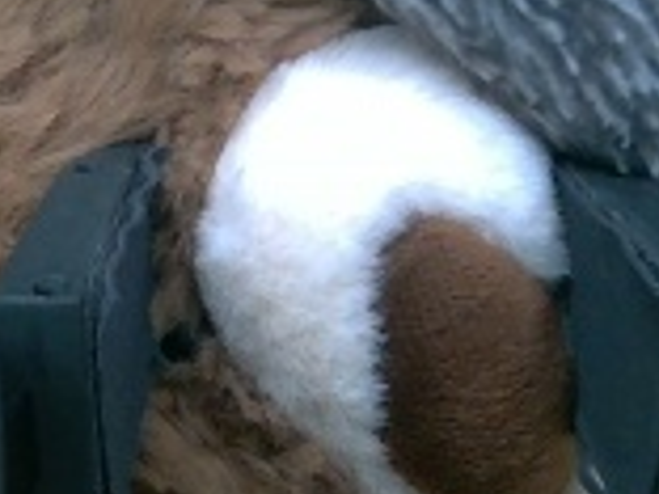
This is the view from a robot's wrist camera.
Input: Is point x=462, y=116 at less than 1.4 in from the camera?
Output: no
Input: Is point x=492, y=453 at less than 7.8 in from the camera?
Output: yes
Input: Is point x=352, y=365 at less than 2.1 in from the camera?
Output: no
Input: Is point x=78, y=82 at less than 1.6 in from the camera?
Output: no
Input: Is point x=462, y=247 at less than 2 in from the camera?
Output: no
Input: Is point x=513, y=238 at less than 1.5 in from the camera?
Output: no
